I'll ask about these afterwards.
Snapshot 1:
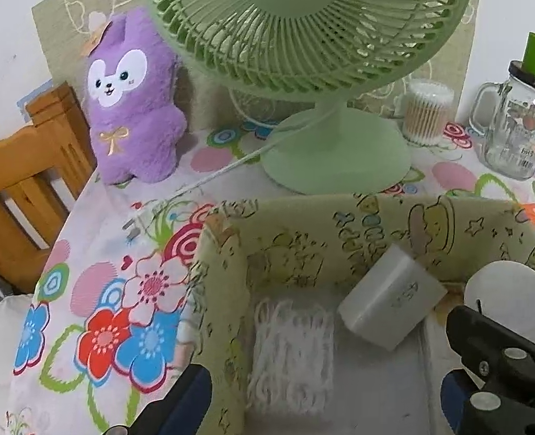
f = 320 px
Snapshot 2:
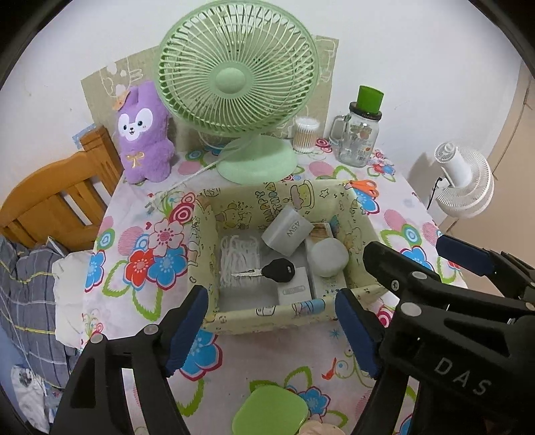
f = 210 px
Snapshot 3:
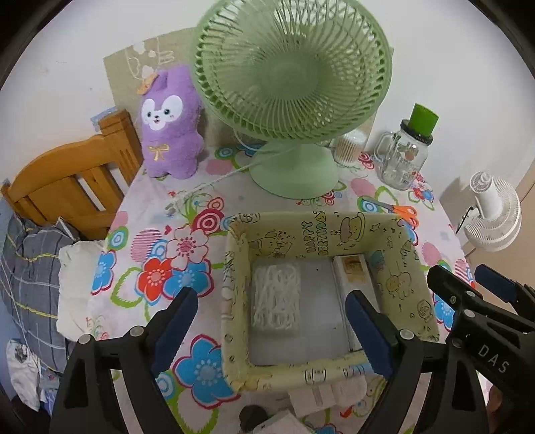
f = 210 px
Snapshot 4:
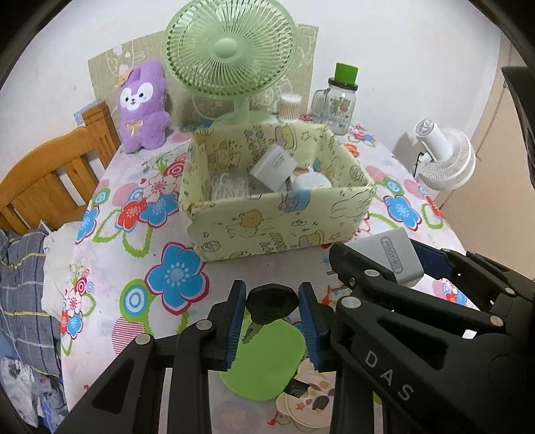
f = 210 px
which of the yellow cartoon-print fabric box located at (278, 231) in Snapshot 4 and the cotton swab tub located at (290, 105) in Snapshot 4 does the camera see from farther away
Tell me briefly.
The cotton swab tub is deeper.
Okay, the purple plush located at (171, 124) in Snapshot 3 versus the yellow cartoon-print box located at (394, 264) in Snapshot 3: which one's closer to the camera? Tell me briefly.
Should be the yellow cartoon-print box.
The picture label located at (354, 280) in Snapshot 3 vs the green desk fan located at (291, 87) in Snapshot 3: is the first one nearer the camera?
No.
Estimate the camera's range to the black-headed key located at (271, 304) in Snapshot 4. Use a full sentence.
The camera is 11.4 centimeters from the black-headed key located at (271, 304) in Snapshot 4.
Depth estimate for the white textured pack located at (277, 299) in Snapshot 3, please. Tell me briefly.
Roughly 23.1 centimeters.
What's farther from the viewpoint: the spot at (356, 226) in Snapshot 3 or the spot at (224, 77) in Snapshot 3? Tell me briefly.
The spot at (356, 226) in Snapshot 3, it's more distant.
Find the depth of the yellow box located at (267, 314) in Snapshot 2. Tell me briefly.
Approximately 15.7 centimeters.
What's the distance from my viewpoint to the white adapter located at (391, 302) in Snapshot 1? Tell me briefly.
17.5 centimeters, roughly.
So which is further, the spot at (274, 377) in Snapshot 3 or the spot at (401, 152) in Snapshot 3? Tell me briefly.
Farther: the spot at (401, 152) in Snapshot 3
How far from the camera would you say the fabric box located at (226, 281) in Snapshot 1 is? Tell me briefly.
The depth is 18.1 centimeters.
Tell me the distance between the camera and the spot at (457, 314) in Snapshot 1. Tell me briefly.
Around 10.4 centimeters.
